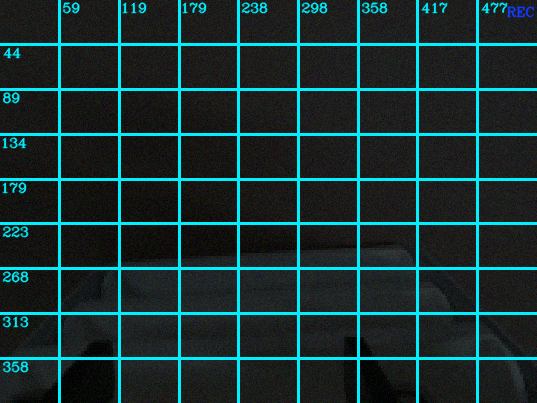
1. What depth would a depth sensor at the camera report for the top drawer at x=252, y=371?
200 mm
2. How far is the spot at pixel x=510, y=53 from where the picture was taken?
300 mm
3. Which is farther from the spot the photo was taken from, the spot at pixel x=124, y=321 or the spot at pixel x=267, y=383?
The spot at pixel x=124, y=321
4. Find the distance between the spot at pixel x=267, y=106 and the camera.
309 mm
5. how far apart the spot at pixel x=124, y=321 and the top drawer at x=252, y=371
113 mm
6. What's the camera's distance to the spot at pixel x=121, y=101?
305 mm
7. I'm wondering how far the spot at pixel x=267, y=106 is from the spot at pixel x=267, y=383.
200 mm
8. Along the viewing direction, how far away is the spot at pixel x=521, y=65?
303 mm
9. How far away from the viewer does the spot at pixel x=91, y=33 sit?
290 mm
